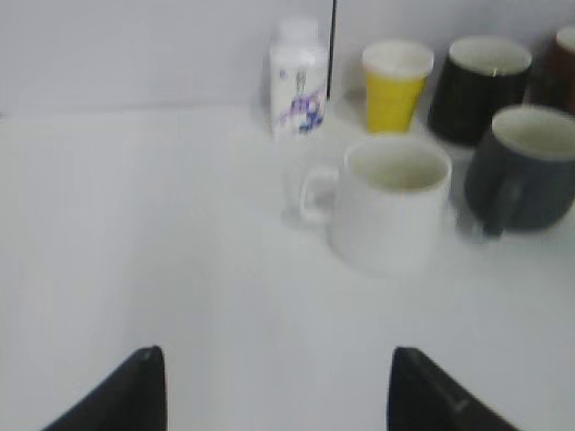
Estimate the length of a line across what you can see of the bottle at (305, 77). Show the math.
Physical size ≈ 5.6 cm
Edge pixels: (271, 77), (327, 77)
Size in pixels = 327 − 271 = 56 px
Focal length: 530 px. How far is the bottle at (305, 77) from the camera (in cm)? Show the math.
Depth = focal length × physical size / size in pixels = 530 × 5.6 / 56 = 53.0 cm
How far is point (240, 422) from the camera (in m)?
0.34
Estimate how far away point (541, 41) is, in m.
0.64
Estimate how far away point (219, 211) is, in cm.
50.0
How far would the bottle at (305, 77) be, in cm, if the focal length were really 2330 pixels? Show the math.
Depth = focal length × physical size / size in pixels = 2330 × 5.6 / 56 = 233.0 cm
